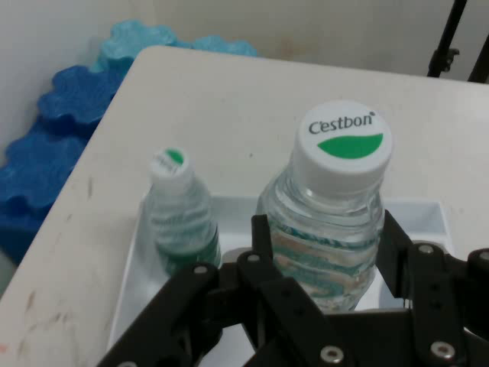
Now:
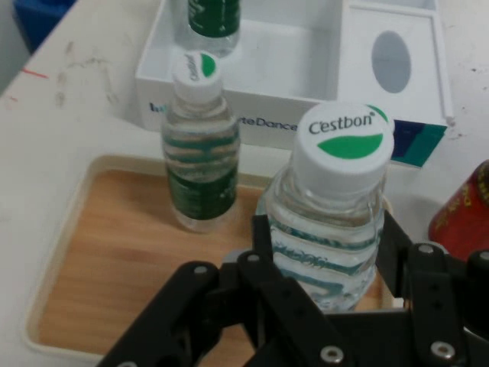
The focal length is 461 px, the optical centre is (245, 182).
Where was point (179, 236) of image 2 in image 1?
out of view
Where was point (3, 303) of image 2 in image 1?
out of view
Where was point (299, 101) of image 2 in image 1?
out of view
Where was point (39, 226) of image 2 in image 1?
out of view
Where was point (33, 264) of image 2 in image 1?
out of view
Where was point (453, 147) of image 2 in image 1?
out of view
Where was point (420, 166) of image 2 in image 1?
out of view
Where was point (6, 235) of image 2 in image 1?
out of view
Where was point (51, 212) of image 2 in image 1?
out of view
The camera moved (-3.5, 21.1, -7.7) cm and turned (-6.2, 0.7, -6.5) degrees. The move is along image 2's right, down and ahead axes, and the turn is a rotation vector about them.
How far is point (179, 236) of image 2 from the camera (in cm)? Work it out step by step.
Same point in image 1: out of view, so can't triangulate
Estimated depth ≈ 42.0 cm
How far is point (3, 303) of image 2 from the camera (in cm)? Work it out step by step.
Same point in image 1: out of view, so can't triangulate
Estimated depth ≈ 38.1 cm
